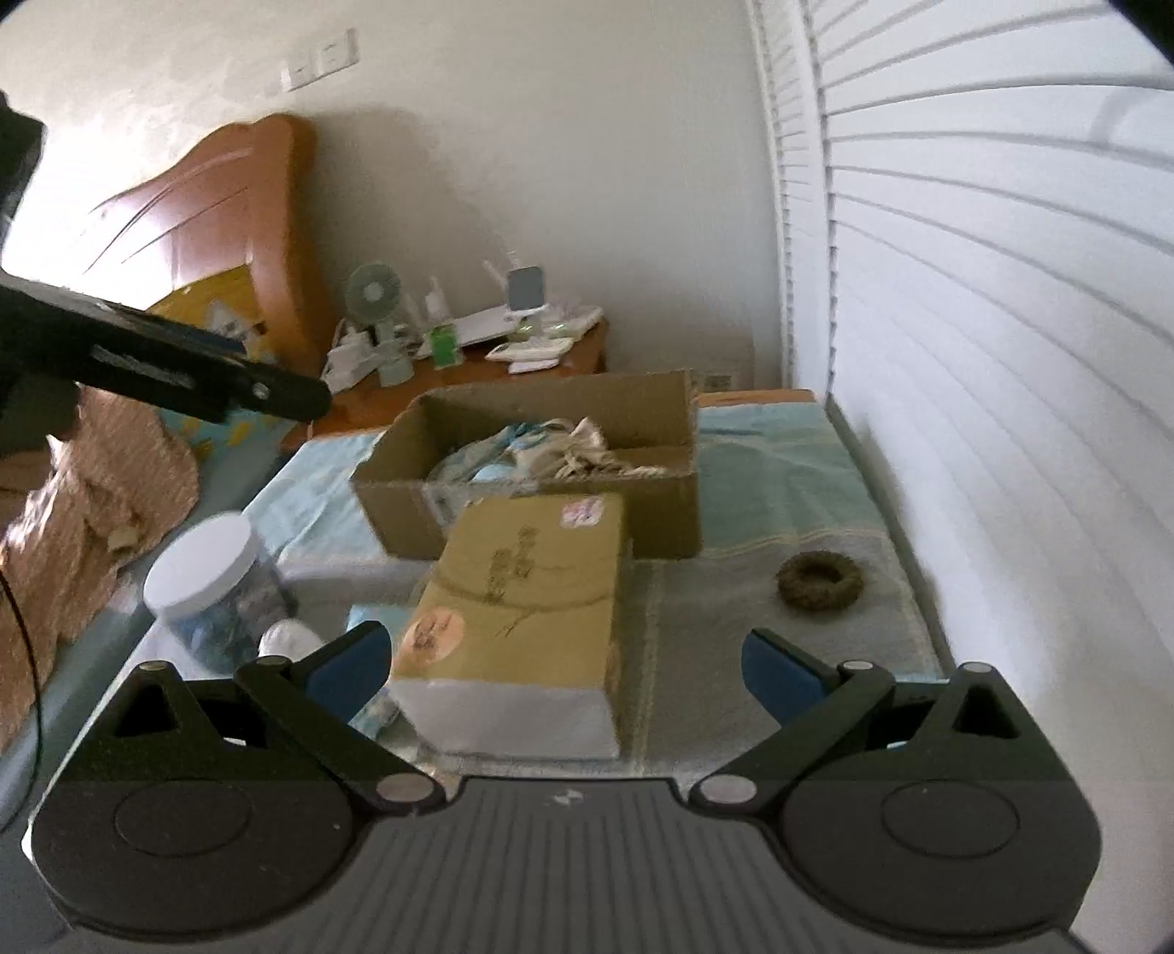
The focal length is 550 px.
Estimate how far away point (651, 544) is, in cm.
32.2
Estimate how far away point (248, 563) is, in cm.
30.6
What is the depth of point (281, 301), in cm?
83.7
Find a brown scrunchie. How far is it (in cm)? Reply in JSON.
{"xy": [817, 577], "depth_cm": 26.9}
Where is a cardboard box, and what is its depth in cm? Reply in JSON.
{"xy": [646, 419], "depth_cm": 41.2}
